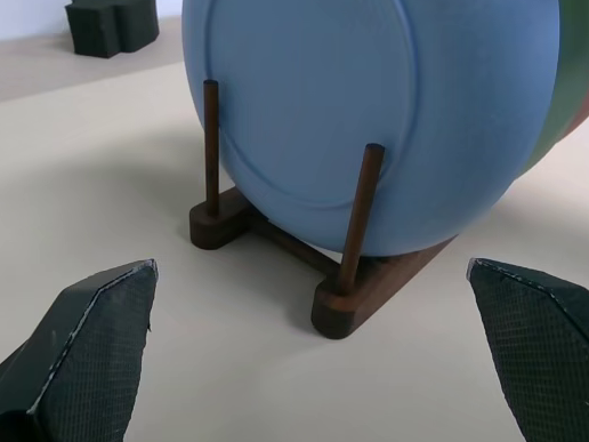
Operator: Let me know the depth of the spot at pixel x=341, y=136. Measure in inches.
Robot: It's 7.4 in away.
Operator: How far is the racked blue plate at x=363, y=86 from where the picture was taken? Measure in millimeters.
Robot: 173 mm.
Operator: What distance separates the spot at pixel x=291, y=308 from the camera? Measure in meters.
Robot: It's 0.227 m away.
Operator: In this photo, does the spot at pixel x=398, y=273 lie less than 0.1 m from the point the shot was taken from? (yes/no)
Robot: No.
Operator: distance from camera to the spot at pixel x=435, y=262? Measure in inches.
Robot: Approximately 10.6 in.
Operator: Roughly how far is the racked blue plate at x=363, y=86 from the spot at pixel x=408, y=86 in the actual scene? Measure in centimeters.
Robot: Approximately 1.8 cm.
